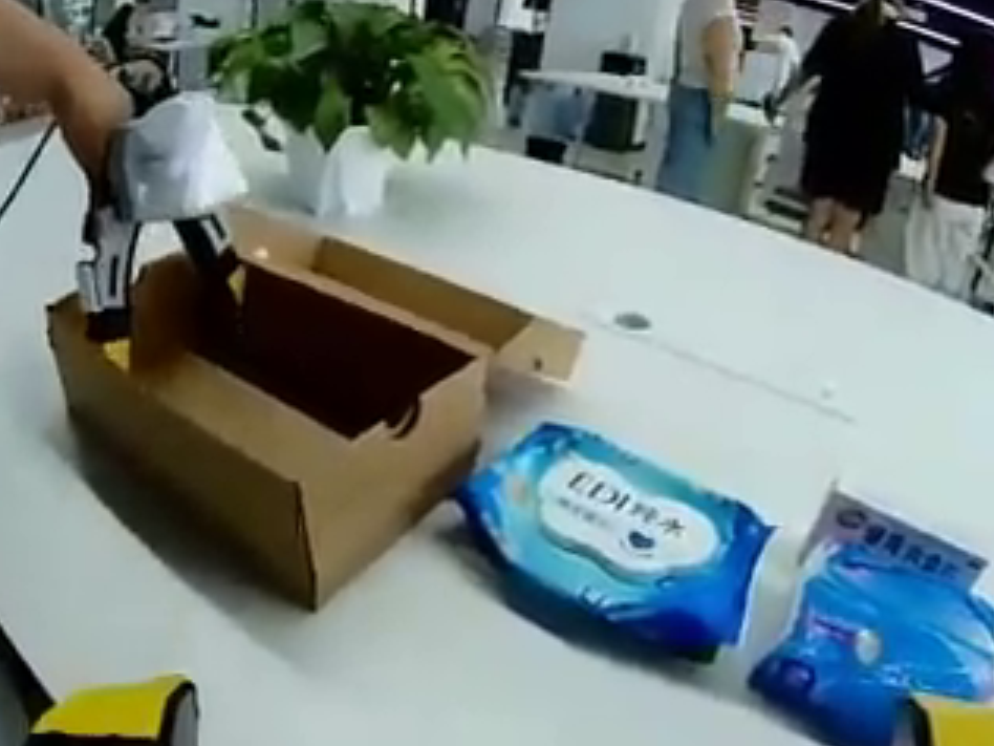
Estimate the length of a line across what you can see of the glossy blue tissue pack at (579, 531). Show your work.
Physical size ≈ 16.7 cm
Endpoints: (470, 480), (743, 608)
Size in pixels = sqrt((743 - 470)^2 + (608 - 480)^2) = 302 px
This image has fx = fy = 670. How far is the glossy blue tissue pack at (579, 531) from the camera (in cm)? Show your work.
Depth = focal length * physical size / size in pixels = 670 * 16.7 / 302 = 37.0 cm
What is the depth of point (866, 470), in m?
0.516
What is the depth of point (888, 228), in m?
2.791
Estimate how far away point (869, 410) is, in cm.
61.2
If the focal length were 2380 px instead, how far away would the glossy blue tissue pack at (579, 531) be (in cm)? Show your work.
Depth = focal length * physical size / size in pixels = 2380 * 16.7 / 302 = 131.6 cm
